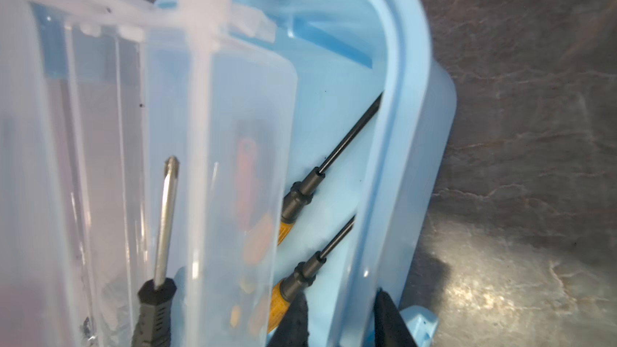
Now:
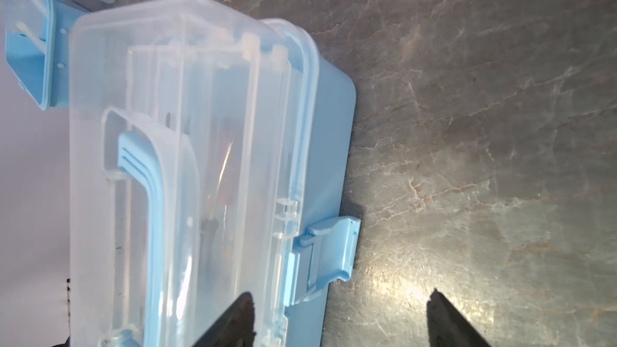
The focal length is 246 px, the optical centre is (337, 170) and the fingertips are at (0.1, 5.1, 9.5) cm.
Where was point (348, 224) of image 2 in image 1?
[421, 325]
